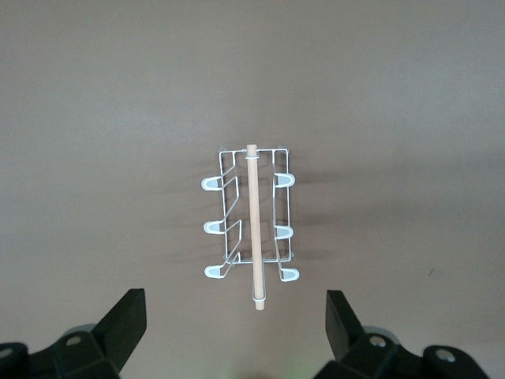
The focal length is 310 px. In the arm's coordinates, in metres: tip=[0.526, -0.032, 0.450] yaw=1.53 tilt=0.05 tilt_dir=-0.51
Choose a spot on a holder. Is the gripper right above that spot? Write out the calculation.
Holder: pixel (251, 217)
Where the gripper would land: (252, 211)
Error right in the image ≈ -0.002 m
Error up in the image ≈ -0.009 m
Image right, in the arm's axes = (cos(yaw), sin(yaw)) = (cos(1.53), sin(1.53)) = (0.041, 0.999)
Image up, in the arm's axes = (-sin(yaw), cos(yaw)) = (-0.999, 0.041)
Move = error right × image right + error up × image up = -0.002 × (0.041, 0.999) + (-0.009) × (-0.999, 0.041) = (0.009, -0.002) m
New position = tip + move = (0.526, -0.032) + (0.009, -0.002) = (0.535, -0.034) m
Distance to move = √(0.009² + (-0.002)²) = 0.009 m
Lined up (within 0.02 m)? 0.009 < 0.02, so yes
